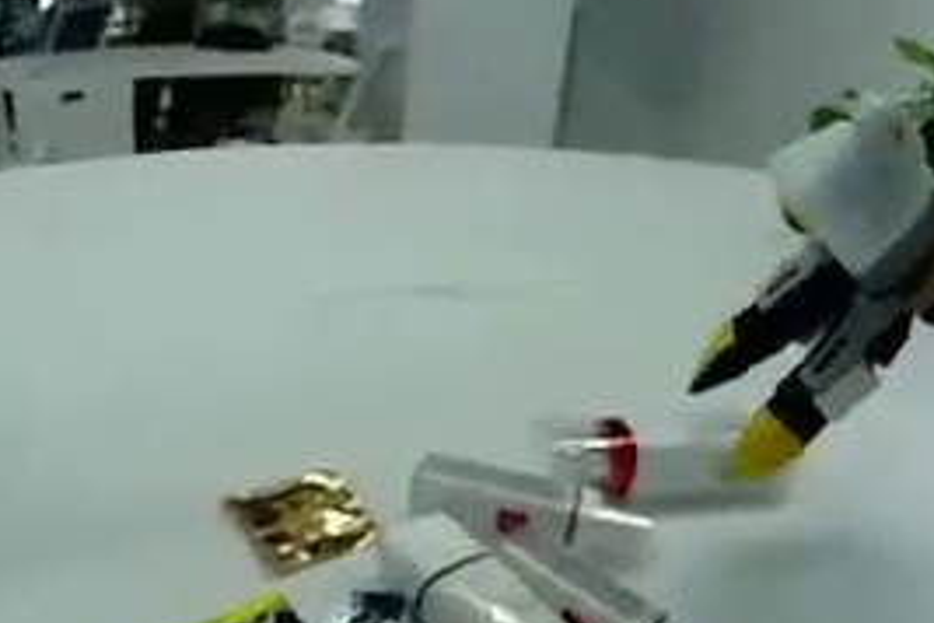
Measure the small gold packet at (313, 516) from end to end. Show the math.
Real size ≈ 6.3 cm
Endpoints: (248, 538), (361, 501)
Apparent size = sqrt((361 - 248)^2 + (538 - 501)^2) = 119 px
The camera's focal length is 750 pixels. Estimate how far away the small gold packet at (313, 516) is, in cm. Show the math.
Distance = focal length * real size / apparent size = 750 * 6.3 / 119 = 39.7 cm
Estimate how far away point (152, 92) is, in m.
2.305
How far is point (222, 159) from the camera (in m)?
1.019
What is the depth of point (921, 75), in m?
2.068
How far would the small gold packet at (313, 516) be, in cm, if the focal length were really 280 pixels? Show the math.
Distance = focal length * real size / apparent size = 280 * 6.3 / 119 = 14.8 cm
